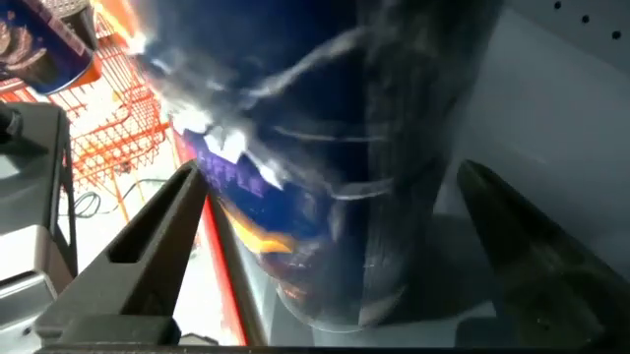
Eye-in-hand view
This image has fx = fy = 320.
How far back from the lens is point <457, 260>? 18.1 cm
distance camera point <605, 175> 20.8 cm
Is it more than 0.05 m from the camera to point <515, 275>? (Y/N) Y
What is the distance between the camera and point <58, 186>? 35.5 cm
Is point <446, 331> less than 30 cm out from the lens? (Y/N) Y
